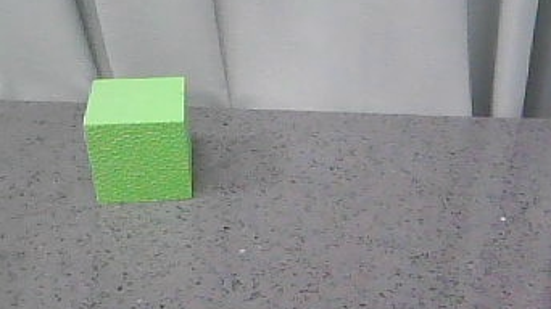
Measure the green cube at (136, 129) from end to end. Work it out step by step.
Physical size ~ 8.1 cm
Edges: (135, 80), (139, 200)
Apparent size = sqrt((139 - 135)**2 + (200 - 80)**2) = 120 px
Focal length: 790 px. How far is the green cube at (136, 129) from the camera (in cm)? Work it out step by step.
Depth = focal length * physical size / apparent size = 790 * 8.1 / 120 = 53.3 cm
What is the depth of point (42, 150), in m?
0.57
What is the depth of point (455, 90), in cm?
63.5
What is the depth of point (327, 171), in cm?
56.7
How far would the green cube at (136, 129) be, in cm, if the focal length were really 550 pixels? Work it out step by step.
Depth = focal length * physical size / apparent size = 550 * 8.1 / 120 = 37.1 cm
